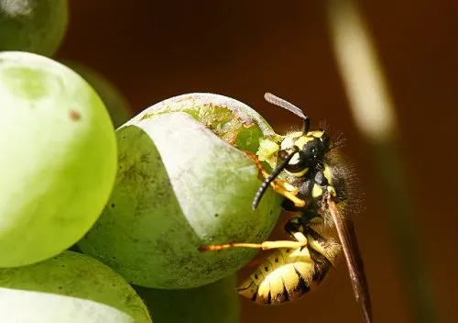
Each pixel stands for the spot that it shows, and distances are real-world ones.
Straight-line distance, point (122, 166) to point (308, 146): 2 centimetres.
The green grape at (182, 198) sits 7 centimetres from the camera.
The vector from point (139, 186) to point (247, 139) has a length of 1 centimetre.
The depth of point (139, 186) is 7 centimetres.
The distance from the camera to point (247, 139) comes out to 8 centimetres.
